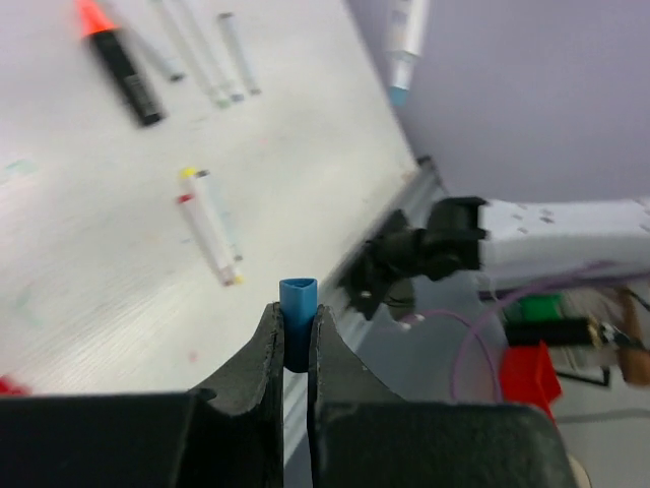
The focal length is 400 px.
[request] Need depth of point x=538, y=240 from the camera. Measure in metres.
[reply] Roughly 0.424 m.
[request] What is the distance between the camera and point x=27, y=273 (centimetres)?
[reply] Somewhere near 24.8 cm.
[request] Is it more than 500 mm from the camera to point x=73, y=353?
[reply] No
